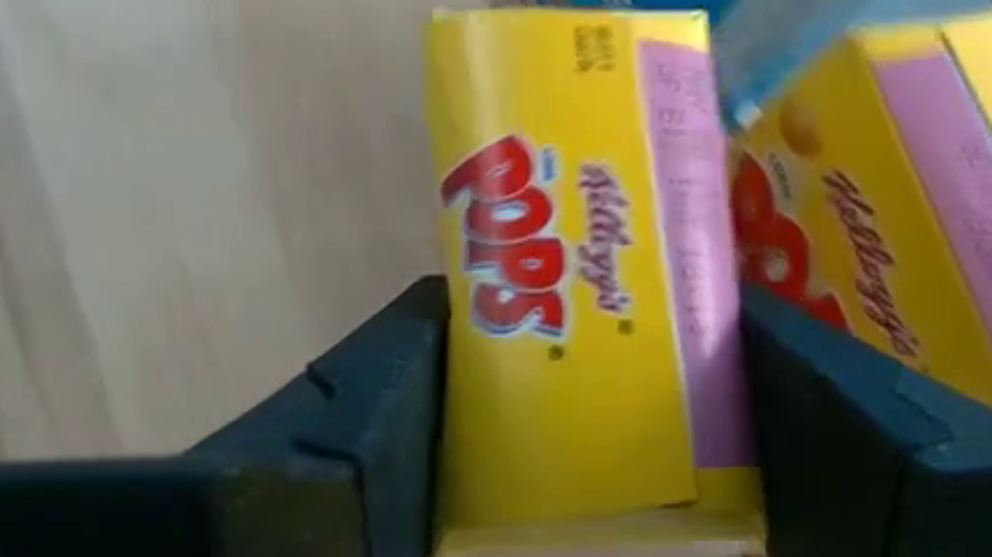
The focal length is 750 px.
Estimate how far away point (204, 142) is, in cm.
22.2
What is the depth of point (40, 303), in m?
0.239
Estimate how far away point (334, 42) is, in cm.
24.0
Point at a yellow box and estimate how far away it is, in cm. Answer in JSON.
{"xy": [595, 396], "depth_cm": 8.9}
